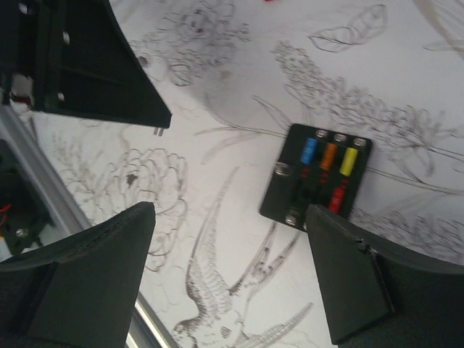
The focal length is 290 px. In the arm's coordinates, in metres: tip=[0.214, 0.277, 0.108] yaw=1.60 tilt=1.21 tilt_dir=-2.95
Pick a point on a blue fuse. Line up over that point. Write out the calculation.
Blue fuse: at (312, 143)
Going straight down, the gripper lands at: (277, 230)
Offset right in the image ≈ 0.039 m
Offset up in the image ≈ 0.060 m
Image right, in the arm's axes = (cos(yaw), sin(yaw)) = (cos(1.60), sin(1.60)) = (-0.029, 1.000)
Image up, in the arm's axes = (-sin(yaw), cos(yaw)) = (-1.000, -0.029)
Move = offset right × image right + offset up × image up = 0.039 × (-0.029, 1.000) + 0.060 × (-1.000, -0.029) = (-0.061, 0.037) m
New position = tip + move = (0.214, 0.277) + (-0.061, 0.037) = (0.153, 0.314) m
Distance to move = √((-0.061)² + 0.037²) = 0.071 m
Lined up before the move (within 0.02 m)? 0.071 ≥ 0.02, so no
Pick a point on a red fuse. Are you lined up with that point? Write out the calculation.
Red fuse: at (337, 199)
Going straight down, the gripper lands at: (277, 230)
Offset right in the image ≈ 0.051 m
Offset up in the image ≈ 0.016 m
Image right, in the arm's axes = (cos(yaw), sin(yaw)) = (cos(1.60), sin(1.60)) = (-0.029, 1.000)
Image up, in the arm's axes = (-sin(yaw), cos(yaw)) = (-1.000, -0.029)
Move = offset right × image right + offset up × image up = 0.051 × (-0.029, 1.000) + 0.016 × (-1.000, -0.029) = (-0.017, 0.051) m
New position = tip + move = (0.214, 0.277) + (-0.017, 0.051) = (0.197, 0.328) m
Distance to move = √((-0.017)² + 0.051²) = 0.054 m
Lined up (within 0.02 m)? 0.054 ≥ 0.02, so no
